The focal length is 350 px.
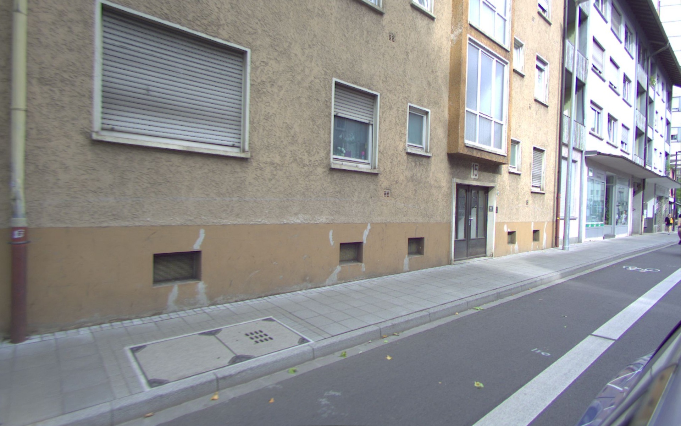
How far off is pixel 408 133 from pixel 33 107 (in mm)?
5964

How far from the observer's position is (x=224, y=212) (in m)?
4.84

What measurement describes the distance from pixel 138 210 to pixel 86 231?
1.80 ft

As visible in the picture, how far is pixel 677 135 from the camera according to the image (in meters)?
33.1

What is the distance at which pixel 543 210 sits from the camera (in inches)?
482

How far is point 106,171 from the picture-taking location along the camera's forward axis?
3.93 meters

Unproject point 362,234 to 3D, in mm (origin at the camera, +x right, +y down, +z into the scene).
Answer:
(489, 461, 6567)

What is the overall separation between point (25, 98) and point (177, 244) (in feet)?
6.71

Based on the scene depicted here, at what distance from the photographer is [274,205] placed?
5335 mm

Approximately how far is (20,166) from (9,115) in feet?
1.61

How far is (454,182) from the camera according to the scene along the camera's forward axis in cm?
852

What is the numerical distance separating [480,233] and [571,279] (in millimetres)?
2784

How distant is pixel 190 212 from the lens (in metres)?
4.55

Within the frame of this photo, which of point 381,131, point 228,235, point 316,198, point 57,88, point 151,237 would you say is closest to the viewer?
point 57,88

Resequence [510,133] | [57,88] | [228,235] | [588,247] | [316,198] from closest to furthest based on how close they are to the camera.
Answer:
1. [57,88]
2. [228,235]
3. [316,198]
4. [510,133]
5. [588,247]

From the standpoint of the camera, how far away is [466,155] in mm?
8838

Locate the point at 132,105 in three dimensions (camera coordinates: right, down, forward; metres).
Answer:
(-2.41, -1.18, 4.17)

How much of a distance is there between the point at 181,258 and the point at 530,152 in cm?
1100

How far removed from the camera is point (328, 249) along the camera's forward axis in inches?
238

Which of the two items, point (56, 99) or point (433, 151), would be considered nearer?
point (56, 99)

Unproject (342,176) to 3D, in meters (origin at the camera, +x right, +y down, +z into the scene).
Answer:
(0.11, -0.55, 6.19)

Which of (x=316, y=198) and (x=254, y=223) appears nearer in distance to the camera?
(x=254, y=223)

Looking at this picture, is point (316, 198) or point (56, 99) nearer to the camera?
point (56, 99)
